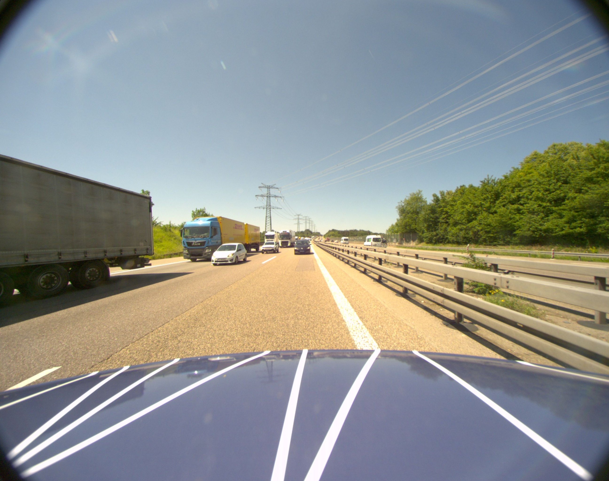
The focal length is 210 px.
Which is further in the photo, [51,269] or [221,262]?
[221,262]

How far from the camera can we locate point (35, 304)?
6.28m

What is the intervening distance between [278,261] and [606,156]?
1349 inches

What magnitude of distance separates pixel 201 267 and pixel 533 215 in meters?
39.2

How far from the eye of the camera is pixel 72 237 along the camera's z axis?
712 centimetres

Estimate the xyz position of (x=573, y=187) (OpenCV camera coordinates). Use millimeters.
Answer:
(29895, -6236, 23884)

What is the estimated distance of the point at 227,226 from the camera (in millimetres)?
20898

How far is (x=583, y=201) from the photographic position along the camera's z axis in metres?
21.8

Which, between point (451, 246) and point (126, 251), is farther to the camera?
point (451, 246)

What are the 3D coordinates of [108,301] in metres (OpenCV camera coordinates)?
(-5.86, 1.75, 6.36)

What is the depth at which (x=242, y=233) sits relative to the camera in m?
25.7

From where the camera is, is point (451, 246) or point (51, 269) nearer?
point (51, 269)

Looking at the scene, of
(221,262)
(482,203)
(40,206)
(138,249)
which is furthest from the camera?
(482,203)

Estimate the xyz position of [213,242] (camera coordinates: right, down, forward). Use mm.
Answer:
(-7635, -71, 17780)

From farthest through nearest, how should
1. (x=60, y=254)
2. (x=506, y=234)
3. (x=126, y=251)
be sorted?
1. (x=506, y=234)
2. (x=126, y=251)
3. (x=60, y=254)

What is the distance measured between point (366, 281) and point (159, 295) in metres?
7.22

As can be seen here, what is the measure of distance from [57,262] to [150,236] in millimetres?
4093

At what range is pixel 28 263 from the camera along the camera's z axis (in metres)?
5.97

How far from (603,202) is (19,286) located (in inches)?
1631

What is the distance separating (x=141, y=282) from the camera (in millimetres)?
9512

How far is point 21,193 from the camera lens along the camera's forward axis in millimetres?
5872

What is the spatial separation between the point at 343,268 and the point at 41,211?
1156 cm

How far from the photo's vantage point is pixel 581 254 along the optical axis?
1998 centimetres
